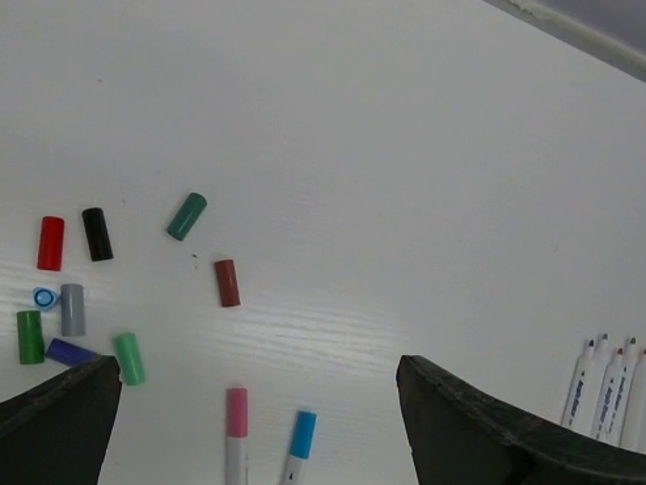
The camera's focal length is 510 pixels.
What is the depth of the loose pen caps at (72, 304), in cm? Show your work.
Actual span: about 3.0 cm
Edges: (72, 283), (72, 336)
Span in pixels = 336 - 283 = 53 px
Depth = focal length * actual span / span in pixels = 510 * 3.0 / 53 = 28.9 cm
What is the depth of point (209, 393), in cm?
32.8
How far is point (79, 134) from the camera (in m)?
0.30
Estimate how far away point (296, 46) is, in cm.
35.9
